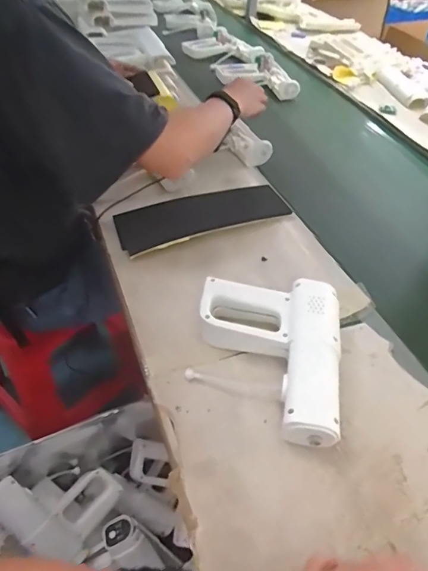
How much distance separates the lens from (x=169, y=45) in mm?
1670

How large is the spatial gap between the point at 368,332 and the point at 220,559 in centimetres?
34.6

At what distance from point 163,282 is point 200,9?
1605 millimetres

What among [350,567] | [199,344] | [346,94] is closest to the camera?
[350,567]

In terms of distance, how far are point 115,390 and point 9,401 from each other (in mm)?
298

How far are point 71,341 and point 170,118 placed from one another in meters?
0.95

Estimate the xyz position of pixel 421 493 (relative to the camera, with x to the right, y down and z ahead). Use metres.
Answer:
(0.221, 0.221, 0.462)

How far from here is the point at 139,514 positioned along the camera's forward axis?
94.1cm

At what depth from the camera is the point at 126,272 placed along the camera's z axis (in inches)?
27.33

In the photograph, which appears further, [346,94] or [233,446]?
[346,94]

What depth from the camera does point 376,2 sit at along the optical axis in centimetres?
239.6

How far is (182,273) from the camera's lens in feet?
2.28

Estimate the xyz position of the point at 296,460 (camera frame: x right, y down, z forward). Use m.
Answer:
(0.093, 0.197, 0.490)

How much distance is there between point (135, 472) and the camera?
37.03 inches

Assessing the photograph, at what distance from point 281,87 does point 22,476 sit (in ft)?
3.75

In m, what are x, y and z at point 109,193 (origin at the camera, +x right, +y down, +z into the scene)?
(-0.193, -0.170, 0.802)

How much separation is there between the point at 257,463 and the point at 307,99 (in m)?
1.03

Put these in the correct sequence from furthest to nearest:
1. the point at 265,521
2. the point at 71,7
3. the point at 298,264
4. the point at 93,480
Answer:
the point at 71,7 > the point at 93,480 > the point at 298,264 > the point at 265,521

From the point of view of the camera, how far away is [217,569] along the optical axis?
41.6 cm

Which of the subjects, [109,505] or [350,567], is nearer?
[350,567]

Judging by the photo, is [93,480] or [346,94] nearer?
[93,480]

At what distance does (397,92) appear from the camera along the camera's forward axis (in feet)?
3.89

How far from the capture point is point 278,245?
29.24 inches
